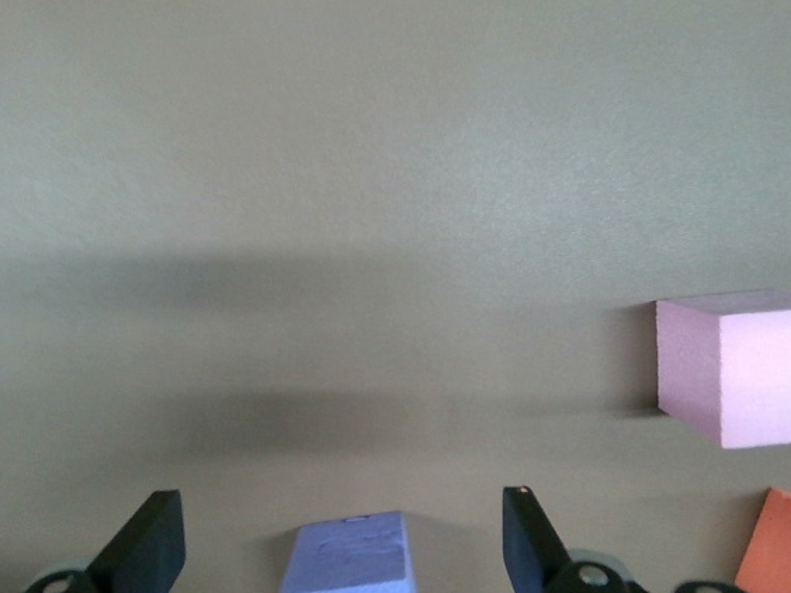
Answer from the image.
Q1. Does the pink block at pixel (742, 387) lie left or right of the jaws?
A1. right

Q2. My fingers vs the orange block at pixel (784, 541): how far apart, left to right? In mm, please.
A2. right: 222 mm

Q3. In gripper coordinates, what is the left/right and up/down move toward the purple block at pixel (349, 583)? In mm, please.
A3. left: 3 mm, then down: 82 mm

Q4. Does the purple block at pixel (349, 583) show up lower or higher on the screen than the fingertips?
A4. lower

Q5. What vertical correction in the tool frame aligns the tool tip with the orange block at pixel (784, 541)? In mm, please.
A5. down: 80 mm

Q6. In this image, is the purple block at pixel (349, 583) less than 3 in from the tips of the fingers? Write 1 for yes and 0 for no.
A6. 0

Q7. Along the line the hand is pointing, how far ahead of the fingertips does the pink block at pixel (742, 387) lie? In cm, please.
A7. 7.0 cm

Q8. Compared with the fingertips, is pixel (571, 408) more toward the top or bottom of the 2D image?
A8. top

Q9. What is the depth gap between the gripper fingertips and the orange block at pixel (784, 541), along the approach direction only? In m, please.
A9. 0.105 m

